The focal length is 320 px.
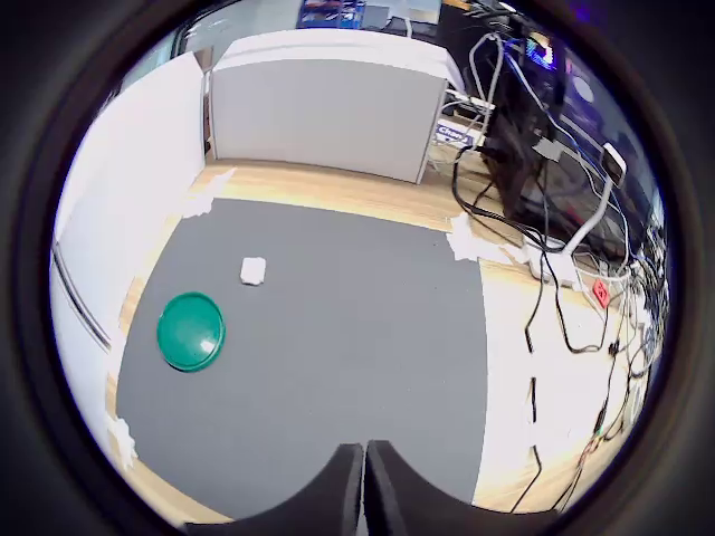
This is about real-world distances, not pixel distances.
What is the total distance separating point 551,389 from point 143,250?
0.537 metres

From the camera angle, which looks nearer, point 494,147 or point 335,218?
point 335,218

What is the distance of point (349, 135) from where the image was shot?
0.396 meters

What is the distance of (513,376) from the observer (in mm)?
278

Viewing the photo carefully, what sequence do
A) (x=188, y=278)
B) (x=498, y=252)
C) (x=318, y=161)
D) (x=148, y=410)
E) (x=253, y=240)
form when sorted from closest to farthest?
(x=148, y=410), (x=188, y=278), (x=253, y=240), (x=498, y=252), (x=318, y=161)

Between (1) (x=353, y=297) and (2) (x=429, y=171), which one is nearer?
(1) (x=353, y=297)

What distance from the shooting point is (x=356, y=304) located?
1.021 ft

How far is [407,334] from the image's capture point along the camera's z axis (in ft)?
0.976

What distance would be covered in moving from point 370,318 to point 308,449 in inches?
5.64

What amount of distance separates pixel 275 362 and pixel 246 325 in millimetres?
48

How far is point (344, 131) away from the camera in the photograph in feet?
1.281

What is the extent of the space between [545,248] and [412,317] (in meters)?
0.246

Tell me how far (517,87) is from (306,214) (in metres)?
0.398

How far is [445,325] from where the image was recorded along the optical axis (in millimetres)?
308

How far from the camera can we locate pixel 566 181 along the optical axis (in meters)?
0.347

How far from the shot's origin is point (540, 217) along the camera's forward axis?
406 mm

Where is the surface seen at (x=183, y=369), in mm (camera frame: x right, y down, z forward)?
(-166, 87, 236)

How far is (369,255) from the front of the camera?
0.351m

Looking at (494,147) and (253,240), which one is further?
(494,147)

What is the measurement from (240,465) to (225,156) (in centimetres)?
46.0

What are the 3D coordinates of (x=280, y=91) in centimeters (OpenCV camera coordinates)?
(-10.9, -25.5, 33.9)

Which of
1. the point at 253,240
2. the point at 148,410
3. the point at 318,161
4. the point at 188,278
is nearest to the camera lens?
the point at 148,410

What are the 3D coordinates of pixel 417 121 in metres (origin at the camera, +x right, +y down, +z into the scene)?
(0.074, -0.204, 0.358)
